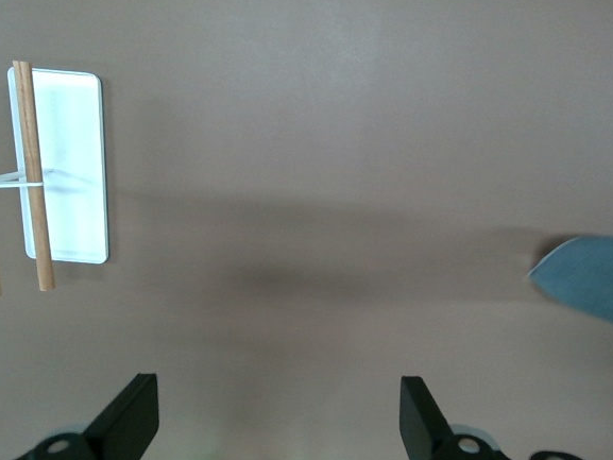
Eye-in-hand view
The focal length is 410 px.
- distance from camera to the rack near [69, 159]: 20 inches
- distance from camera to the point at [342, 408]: 24 inches
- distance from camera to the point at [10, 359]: 23 inches
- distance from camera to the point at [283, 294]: 22 inches
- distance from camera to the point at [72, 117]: 19 inches
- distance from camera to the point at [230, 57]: 19 inches
